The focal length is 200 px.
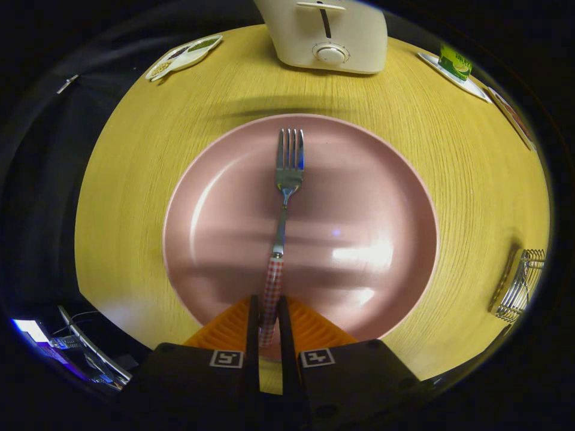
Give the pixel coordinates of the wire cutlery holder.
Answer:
(521, 287)

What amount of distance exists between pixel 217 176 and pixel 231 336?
136mm

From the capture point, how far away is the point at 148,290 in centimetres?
16.6

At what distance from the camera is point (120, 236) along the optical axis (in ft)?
0.598

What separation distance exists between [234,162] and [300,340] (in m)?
0.153

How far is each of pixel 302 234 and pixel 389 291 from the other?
0.289ft

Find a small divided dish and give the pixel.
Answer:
(182,57)

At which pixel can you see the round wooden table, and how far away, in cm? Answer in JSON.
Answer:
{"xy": [132, 179], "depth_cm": 19.1}

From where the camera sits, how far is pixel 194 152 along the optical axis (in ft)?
0.590

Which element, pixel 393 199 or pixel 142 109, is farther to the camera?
pixel 142 109

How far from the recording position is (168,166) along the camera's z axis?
183mm

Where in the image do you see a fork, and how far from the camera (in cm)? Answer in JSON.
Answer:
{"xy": [286, 179], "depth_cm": 14.9}

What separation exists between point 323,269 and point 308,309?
3.8 centimetres

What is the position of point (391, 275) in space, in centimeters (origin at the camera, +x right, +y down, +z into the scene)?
(8.2, 5.1, 13.1)

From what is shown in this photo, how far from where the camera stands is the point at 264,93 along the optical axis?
17.9 centimetres

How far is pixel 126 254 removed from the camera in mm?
177

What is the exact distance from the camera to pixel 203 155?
0.455 ft

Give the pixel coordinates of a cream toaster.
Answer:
(327, 36)

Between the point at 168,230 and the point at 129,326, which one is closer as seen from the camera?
the point at 168,230

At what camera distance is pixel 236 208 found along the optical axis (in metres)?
0.156

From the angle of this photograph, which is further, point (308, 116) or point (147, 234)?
point (147, 234)

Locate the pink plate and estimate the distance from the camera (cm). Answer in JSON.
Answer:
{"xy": [371, 198], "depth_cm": 14.2}

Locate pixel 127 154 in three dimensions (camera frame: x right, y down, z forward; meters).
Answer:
(-0.230, -0.107, 0.203)
